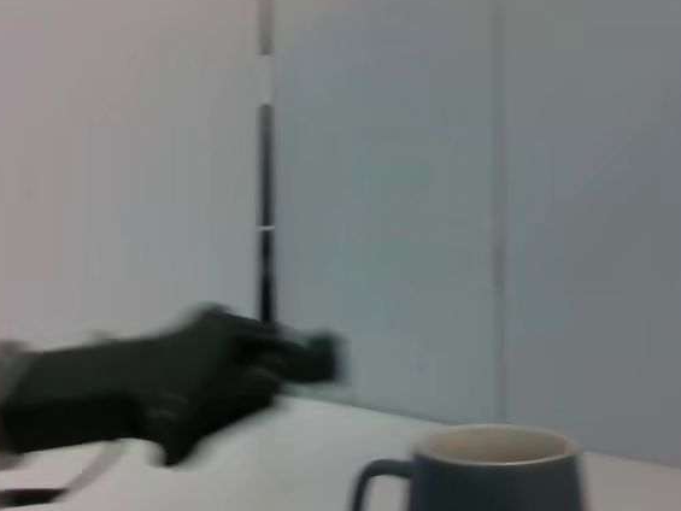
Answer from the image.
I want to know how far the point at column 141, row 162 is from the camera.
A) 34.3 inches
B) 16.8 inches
A)
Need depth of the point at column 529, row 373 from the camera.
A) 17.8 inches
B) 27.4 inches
B)
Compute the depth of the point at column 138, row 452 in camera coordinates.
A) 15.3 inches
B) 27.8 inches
B)
